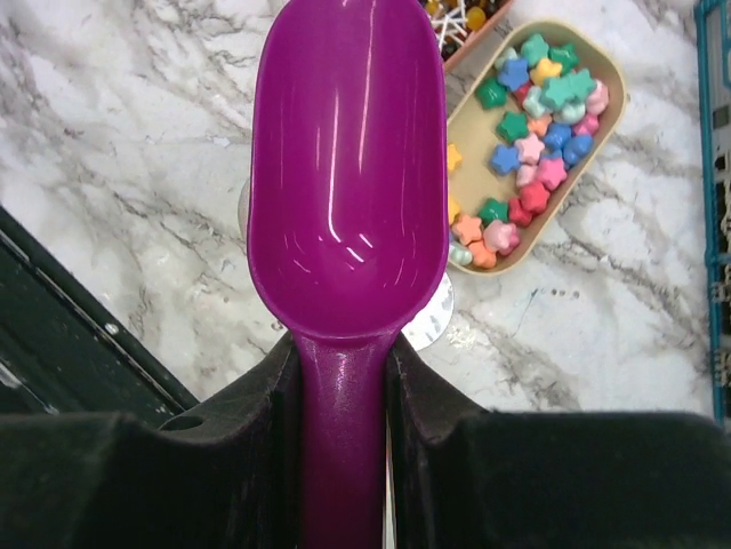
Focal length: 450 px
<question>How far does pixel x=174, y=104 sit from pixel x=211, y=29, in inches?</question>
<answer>2.6 in</answer>
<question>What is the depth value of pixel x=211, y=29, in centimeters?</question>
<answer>34.4 cm</answer>
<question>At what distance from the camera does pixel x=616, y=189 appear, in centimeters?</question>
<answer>36.6 cm</answer>
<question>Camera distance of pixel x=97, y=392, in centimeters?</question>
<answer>34.2 cm</answer>
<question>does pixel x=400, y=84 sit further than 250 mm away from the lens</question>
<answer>no</answer>
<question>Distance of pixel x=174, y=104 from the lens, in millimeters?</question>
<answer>343 mm</answer>
